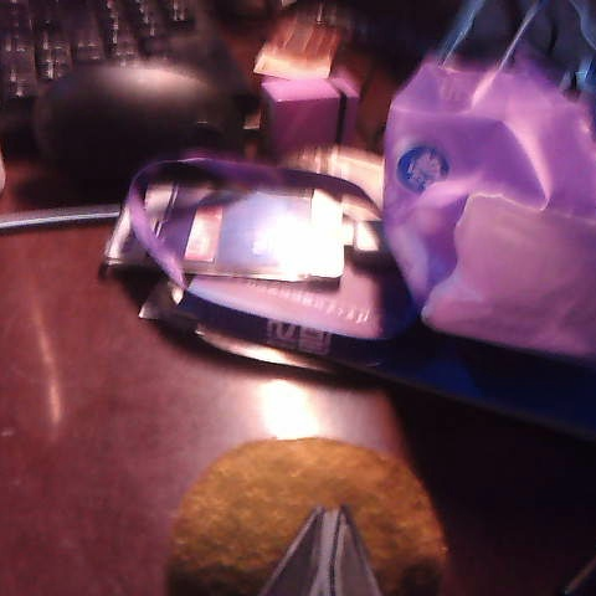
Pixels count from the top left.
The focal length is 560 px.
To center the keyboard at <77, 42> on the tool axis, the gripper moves 0.18m left and 0.03m up.
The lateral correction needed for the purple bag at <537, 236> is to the right.
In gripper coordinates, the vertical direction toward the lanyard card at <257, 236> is down.
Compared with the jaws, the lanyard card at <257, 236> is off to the left.
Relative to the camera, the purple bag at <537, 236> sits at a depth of 0.19m.
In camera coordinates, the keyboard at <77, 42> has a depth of 0.35m.
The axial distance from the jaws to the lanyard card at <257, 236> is 0.18m.
